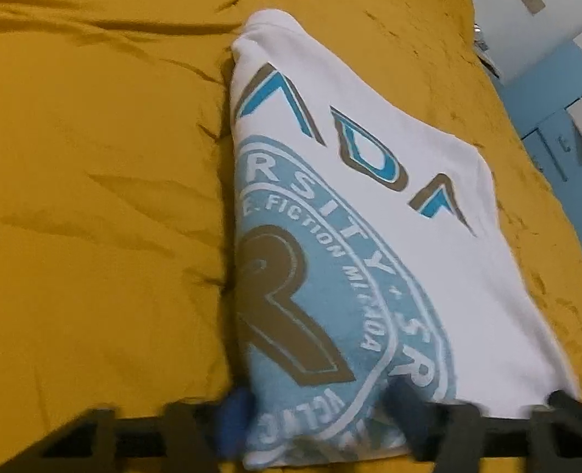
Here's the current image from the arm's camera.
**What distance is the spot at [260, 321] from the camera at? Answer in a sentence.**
The spot at [260, 321] has a depth from the camera of 14.8cm.

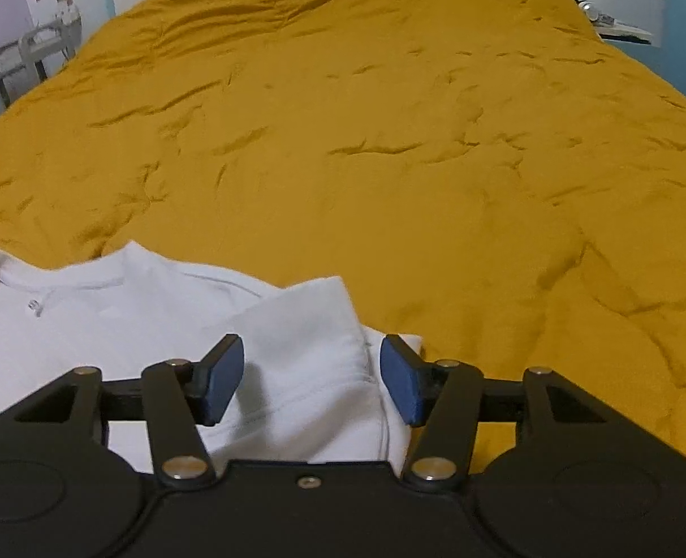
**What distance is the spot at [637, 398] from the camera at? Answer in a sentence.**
The spot at [637, 398] has a depth from the camera of 14.4cm.

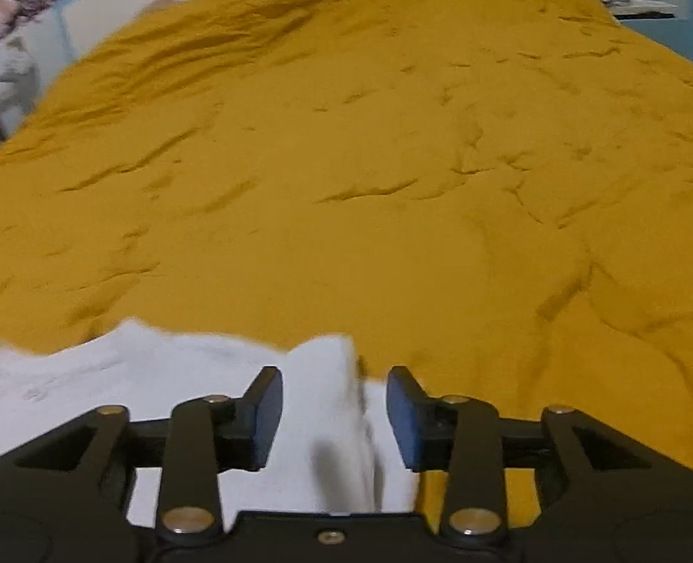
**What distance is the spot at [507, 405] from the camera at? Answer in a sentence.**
The spot at [507, 405] has a depth from the camera of 19.9cm.

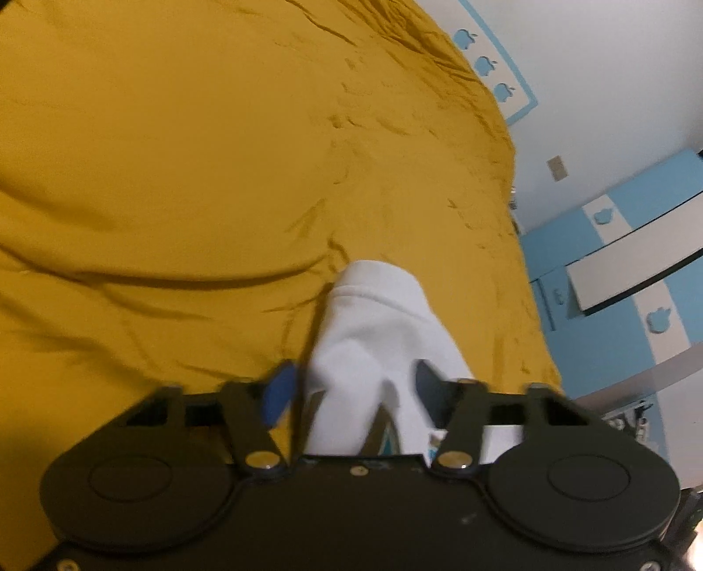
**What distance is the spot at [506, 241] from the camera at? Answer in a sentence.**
The spot at [506, 241] has a depth from the camera of 76.3cm.

